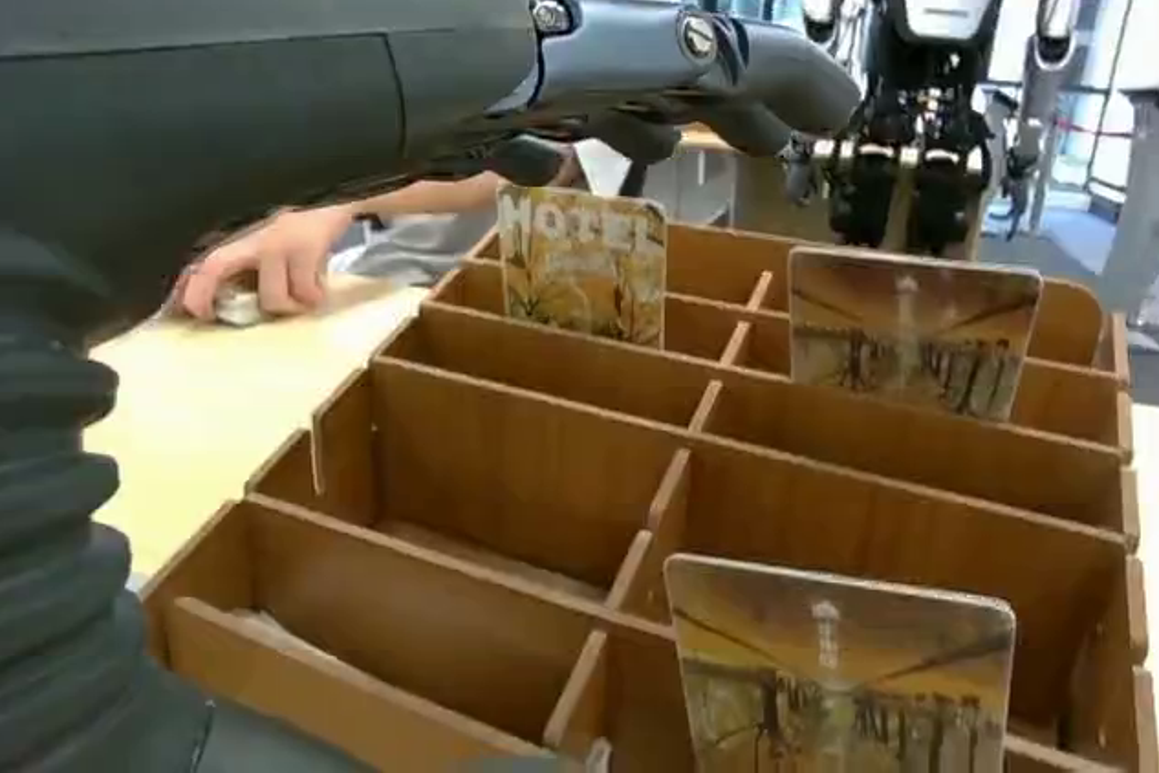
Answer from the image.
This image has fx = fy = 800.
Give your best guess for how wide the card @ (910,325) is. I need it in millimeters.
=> approximately 52 millimeters
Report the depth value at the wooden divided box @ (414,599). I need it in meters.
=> approximately 0.173 meters
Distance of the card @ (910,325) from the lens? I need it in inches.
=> approximately 7.1 inches
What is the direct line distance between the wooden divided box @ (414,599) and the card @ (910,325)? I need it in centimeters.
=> approximately 12.6 centimeters
